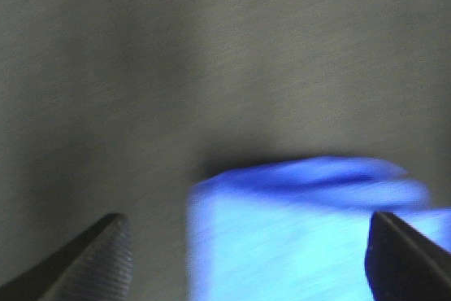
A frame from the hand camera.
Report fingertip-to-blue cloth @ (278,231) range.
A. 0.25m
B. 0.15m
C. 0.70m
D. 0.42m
B
